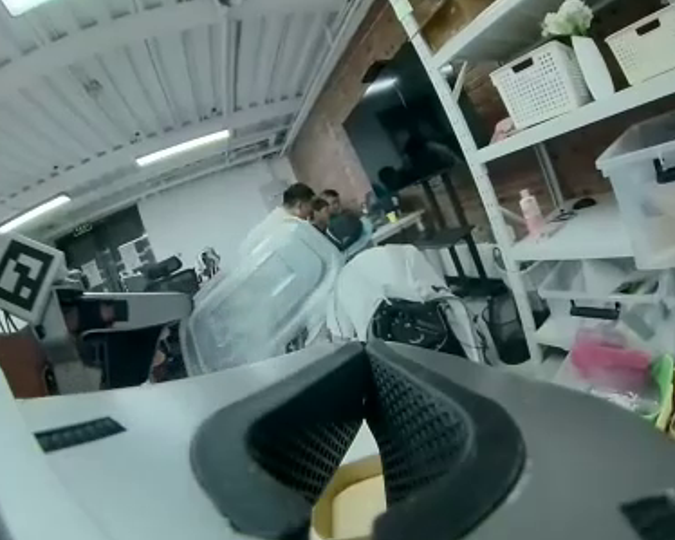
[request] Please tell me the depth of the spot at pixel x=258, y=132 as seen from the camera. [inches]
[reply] around 158.0 in
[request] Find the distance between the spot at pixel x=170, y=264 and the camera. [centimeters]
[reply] around 250.9 cm
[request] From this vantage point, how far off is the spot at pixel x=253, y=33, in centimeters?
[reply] around 192.4 cm
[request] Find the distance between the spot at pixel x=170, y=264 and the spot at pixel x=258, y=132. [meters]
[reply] around 2.664 m
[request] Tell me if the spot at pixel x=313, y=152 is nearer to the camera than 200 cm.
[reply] no
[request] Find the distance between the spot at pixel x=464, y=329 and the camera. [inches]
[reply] around 33.2 in
